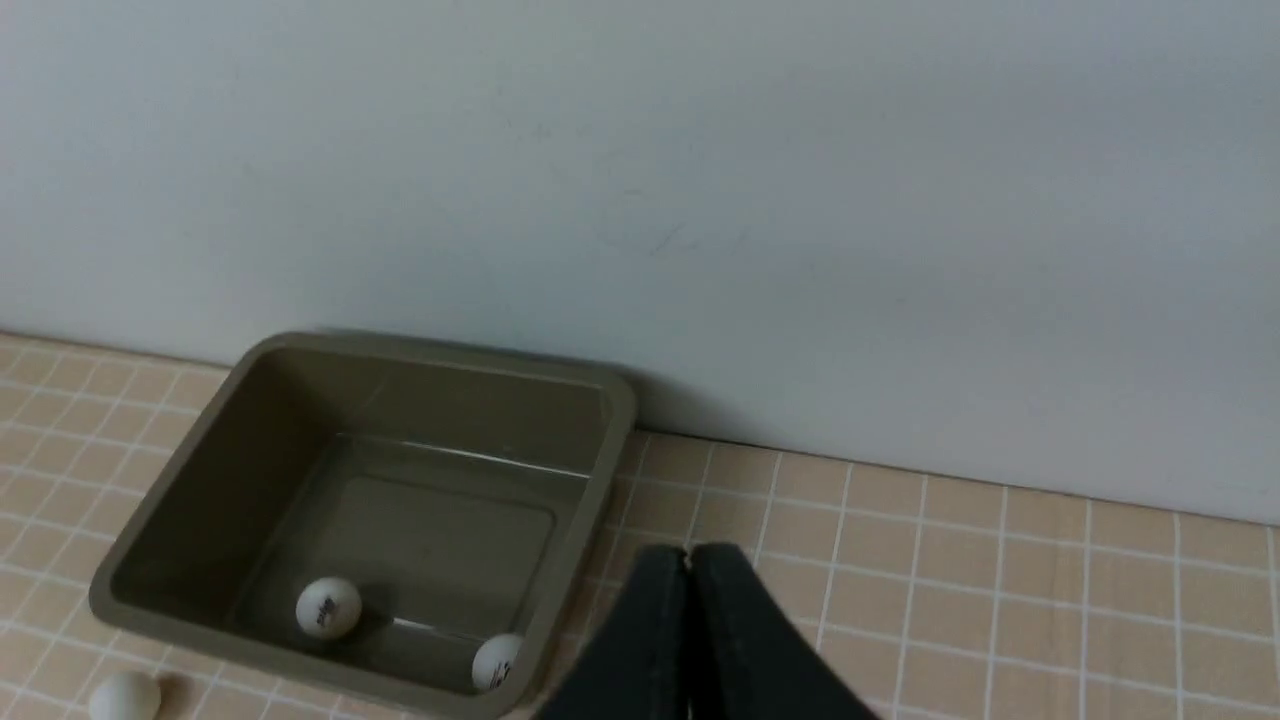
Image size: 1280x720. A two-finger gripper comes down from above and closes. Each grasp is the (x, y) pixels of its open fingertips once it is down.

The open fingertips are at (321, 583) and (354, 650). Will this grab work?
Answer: No

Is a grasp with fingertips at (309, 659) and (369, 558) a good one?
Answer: No

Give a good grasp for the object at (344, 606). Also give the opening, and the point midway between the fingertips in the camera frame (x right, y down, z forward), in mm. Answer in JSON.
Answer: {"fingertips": [[291, 605], [390, 609]], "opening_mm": 74, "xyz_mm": [-214, 155, 610]}

